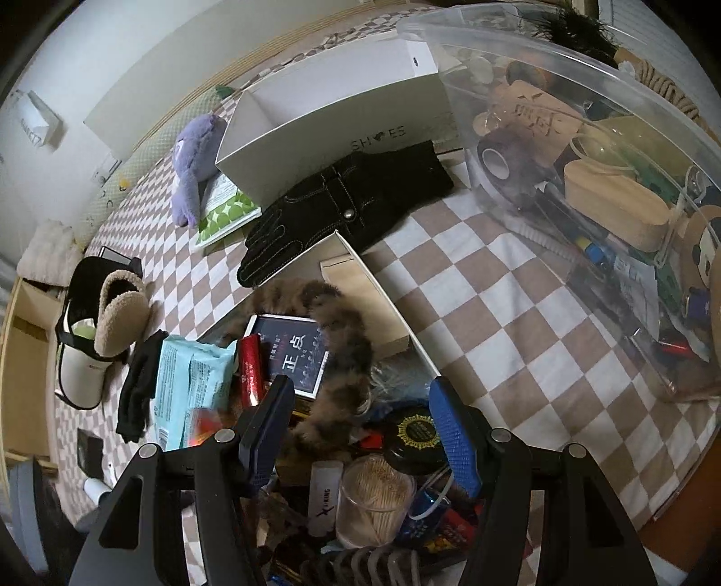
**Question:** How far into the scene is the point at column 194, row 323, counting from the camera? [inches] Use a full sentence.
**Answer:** Looking through the camera, the point at column 194, row 323 is about 13.8 inches away.

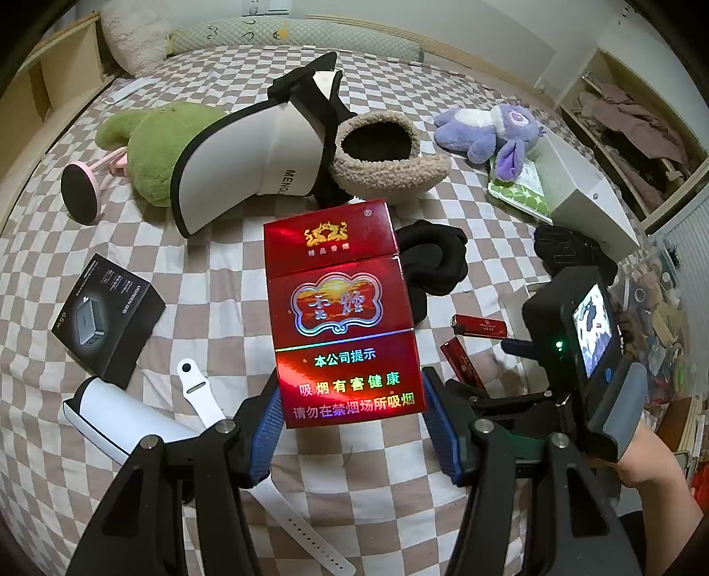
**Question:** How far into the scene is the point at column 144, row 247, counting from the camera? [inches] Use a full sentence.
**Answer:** Looking through the camera, the point at column 144, row 247 is about 10.0 inches away.

